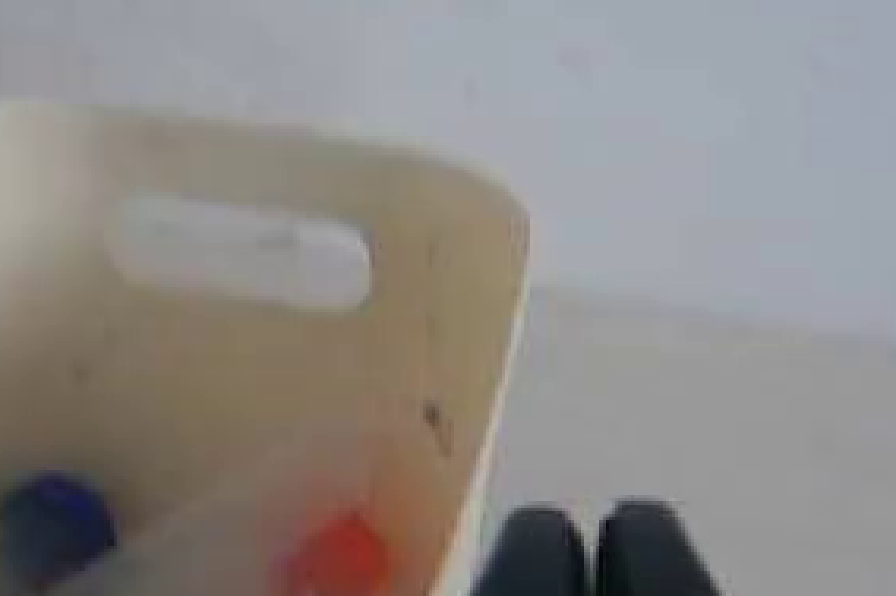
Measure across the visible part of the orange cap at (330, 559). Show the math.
True size ≈ 2.5 cm
Opposite edges: (308, 540), (370, 594)
Size in pixels = √((370 − 308)² + (594 − 540)²) = 82 px
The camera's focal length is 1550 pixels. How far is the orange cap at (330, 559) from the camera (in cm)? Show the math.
Depth = focal length × true size / size in pixels = 1550 × 2.5 / 82 = 47.3 cm
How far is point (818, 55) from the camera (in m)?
0.651
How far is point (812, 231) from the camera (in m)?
0.684
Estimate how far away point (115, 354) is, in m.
0.467
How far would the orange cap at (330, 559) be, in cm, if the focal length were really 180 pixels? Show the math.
Depth = focal length × true size / size in pixels = 180 × 2.5 / 82 = 5.5 cm
